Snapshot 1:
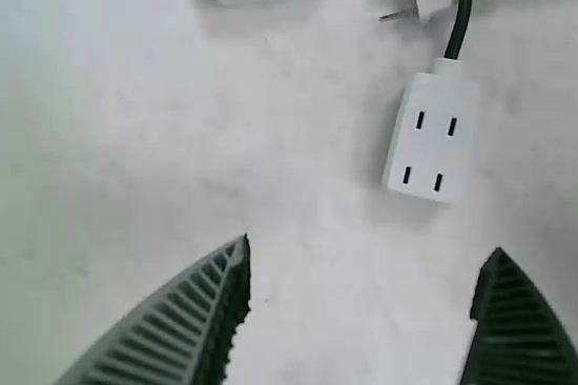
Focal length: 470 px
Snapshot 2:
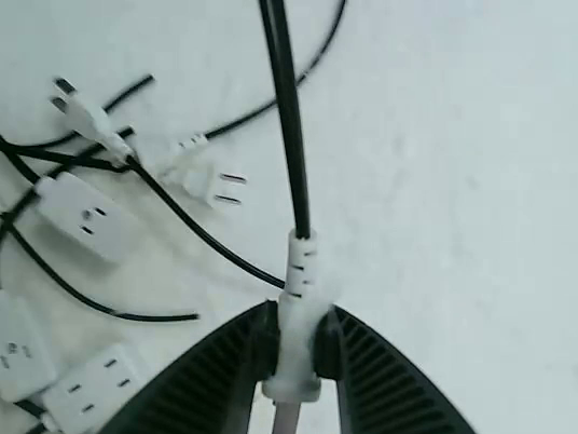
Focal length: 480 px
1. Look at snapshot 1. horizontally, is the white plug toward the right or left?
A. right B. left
A. right
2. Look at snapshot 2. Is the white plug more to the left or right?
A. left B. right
A. left
